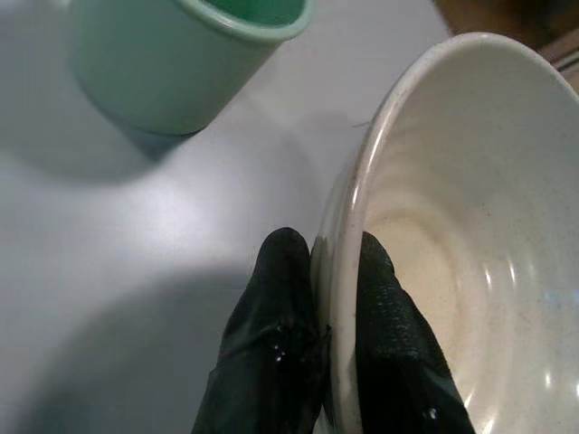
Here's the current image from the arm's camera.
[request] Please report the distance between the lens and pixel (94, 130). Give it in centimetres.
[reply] 15.9
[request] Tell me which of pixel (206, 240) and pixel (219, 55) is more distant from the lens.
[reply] pixel (206, 240)
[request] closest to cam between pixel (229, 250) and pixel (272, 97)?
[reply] pixel (229, 250)
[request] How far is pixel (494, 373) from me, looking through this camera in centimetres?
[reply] 16.1
